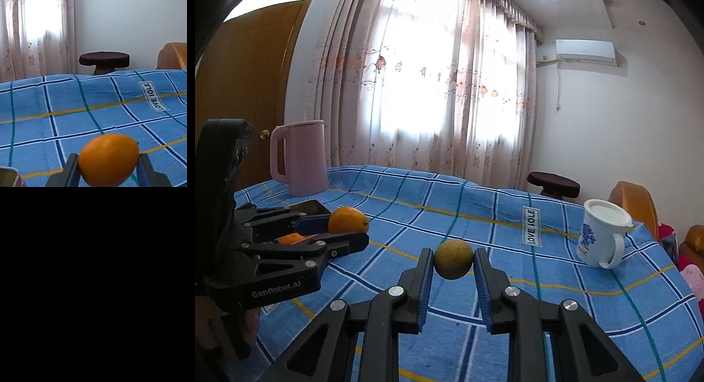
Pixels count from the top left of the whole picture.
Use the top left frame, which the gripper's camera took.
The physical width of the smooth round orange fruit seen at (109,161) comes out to 3.9 cm.
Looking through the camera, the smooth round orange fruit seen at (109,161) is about 9.9 cm away.
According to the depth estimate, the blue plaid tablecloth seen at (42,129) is 31.2 cm from the camera.
